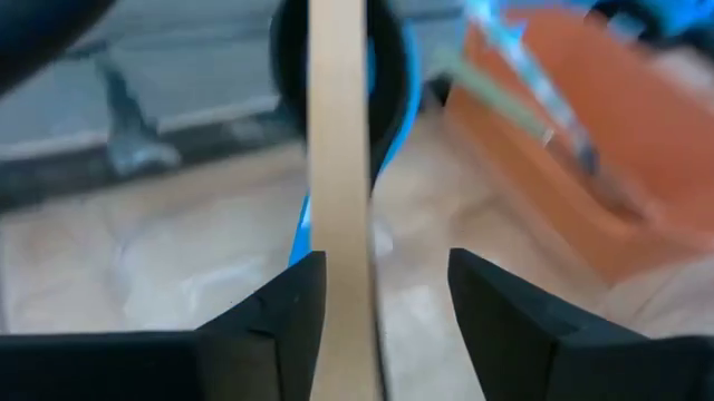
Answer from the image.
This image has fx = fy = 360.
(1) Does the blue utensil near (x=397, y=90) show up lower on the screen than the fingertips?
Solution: no
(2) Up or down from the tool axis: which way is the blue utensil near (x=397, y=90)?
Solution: up
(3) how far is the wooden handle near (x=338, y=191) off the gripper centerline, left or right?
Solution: left: 1.7 cm
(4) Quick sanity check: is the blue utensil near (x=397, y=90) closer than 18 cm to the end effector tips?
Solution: yes
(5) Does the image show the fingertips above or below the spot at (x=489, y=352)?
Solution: above
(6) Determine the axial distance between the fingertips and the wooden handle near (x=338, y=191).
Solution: around 1.9 cm
